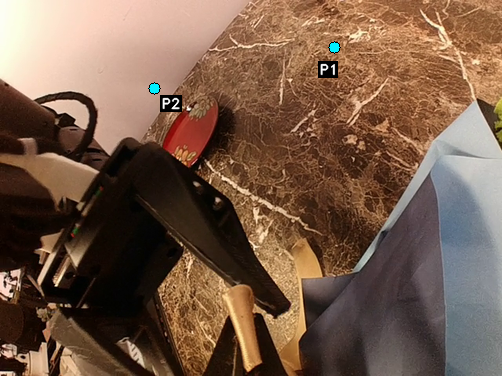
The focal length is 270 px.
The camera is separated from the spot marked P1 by 12.2 inches.
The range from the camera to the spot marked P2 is 25.1 inches.
